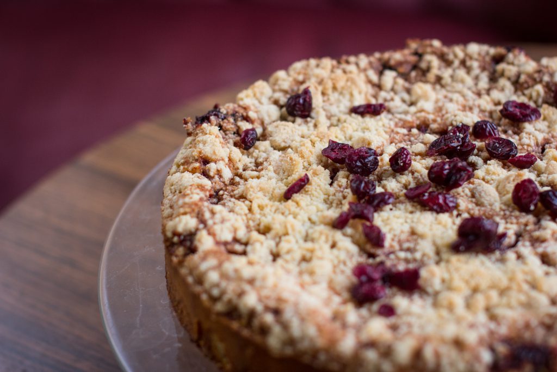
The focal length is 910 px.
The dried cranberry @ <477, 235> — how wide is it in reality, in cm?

Around 1.2 cm across.

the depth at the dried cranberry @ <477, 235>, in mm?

It's 318 mm away.

